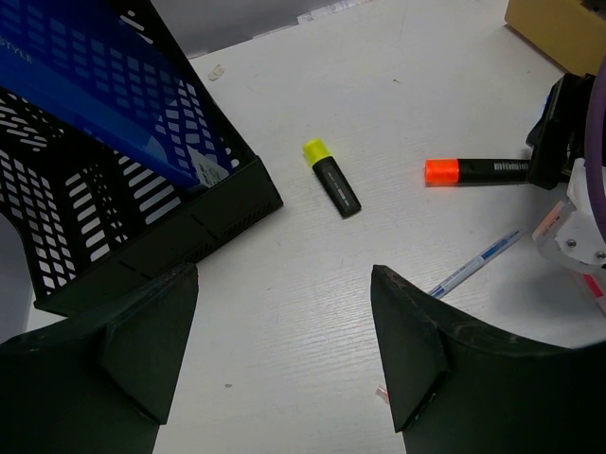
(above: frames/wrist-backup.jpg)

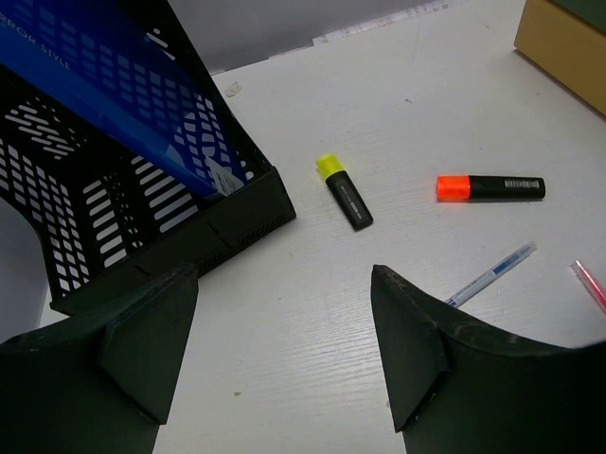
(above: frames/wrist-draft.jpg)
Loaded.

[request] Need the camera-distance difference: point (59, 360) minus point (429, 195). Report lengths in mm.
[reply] -351 millimetres.
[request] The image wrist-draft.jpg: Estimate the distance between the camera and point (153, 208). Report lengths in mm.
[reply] 496 millimetres.
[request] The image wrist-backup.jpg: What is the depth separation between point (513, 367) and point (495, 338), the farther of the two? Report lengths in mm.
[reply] 24 millimetres.
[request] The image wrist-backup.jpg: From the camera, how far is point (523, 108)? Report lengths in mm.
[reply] 414 millimetres.
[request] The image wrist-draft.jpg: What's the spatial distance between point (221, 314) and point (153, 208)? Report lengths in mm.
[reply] 187 millimetres.
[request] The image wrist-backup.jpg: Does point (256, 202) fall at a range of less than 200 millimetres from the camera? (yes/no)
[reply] No.
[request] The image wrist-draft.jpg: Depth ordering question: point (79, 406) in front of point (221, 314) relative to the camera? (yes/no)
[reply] Yes.
